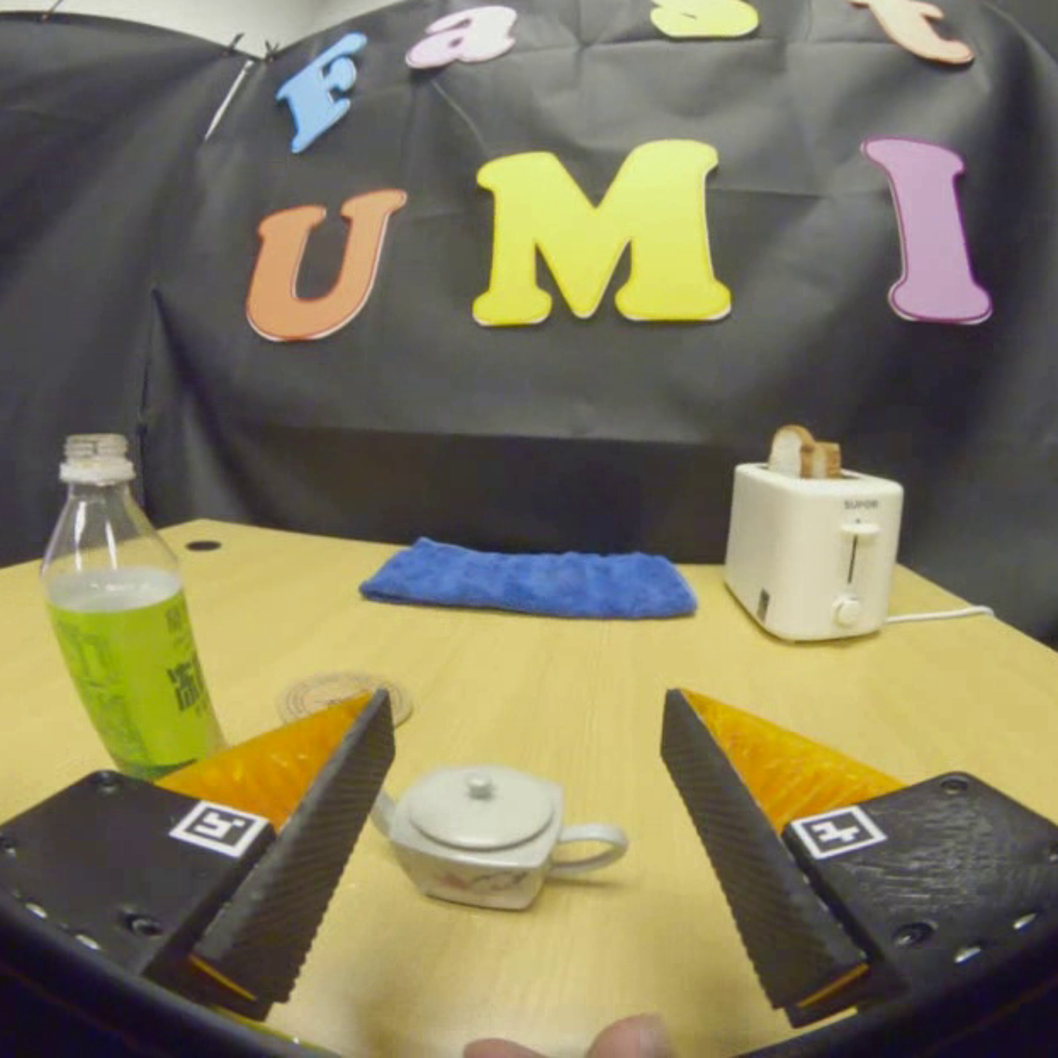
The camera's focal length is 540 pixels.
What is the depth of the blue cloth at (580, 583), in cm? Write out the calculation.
Physical size ~ 35.1 cm
Edges: (380, 569), (690, 591)
Size in pixels = sqrt((690 - 380)**2 + (591 - 569)**2) = 311 px
Distance from the camera = focal length * physical size / size in pixels = 540 * 35.1 / 311 = 60.9 cm
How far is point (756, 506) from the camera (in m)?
0.53
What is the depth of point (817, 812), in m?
0.07
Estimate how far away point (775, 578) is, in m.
0.45
